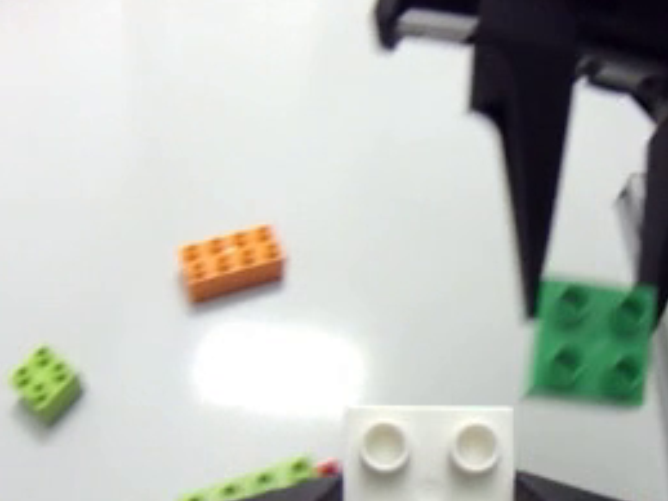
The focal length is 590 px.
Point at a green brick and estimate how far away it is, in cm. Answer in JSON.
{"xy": [594, 339], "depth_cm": 14.5}
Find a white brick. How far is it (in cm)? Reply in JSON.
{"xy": [429, 489], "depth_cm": 10.0}
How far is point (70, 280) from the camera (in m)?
0.328
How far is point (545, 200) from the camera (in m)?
0.152
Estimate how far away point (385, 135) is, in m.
0.487
